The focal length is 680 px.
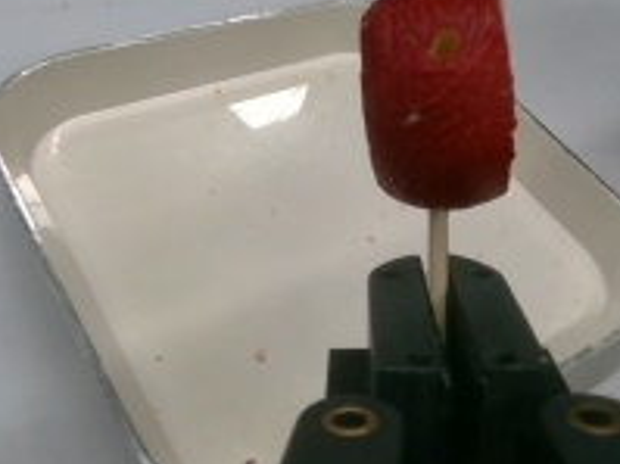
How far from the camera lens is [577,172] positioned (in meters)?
0.20

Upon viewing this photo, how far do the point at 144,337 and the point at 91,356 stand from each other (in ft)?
0.08

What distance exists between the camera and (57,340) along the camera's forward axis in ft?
0.54

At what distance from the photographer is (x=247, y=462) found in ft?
0.48

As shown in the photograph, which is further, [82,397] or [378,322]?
[82,397]

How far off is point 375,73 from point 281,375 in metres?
0.10

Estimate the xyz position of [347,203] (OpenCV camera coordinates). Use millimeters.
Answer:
(11, -8, 201)

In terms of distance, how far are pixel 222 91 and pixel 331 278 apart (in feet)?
0.27

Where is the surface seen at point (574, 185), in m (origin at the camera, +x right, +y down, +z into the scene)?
(0.082, -0.014, 0.204)

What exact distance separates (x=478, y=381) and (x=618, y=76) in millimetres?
243

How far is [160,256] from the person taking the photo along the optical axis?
18.1 cm

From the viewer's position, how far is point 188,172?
0.20 meters

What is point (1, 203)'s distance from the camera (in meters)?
0.19

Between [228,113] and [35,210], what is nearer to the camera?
[35,210]

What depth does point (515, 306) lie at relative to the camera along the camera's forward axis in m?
0.09

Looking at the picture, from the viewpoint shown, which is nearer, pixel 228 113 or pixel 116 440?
pixel 116 440

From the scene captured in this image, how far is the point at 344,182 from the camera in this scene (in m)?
0.21

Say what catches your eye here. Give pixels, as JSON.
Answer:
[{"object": "thin wooden skewer", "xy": [440, 253]}]
